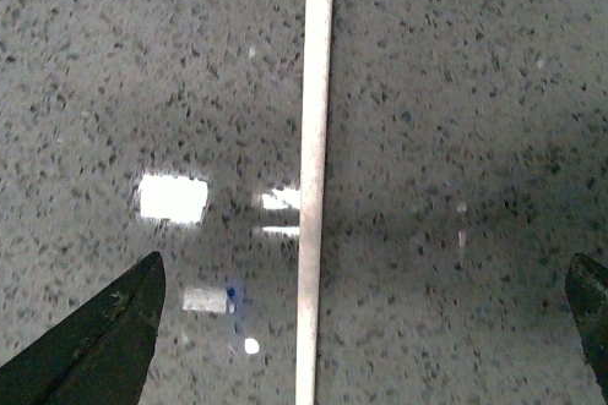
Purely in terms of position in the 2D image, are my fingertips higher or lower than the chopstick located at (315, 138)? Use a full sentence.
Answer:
The fingertips are lower in the 2D image.
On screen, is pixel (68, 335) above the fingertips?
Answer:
No.
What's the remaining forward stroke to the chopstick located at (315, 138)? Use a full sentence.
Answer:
The along-axis distance from the fingertips to the chopstick located at (315, 138) works out to 0.044 m.
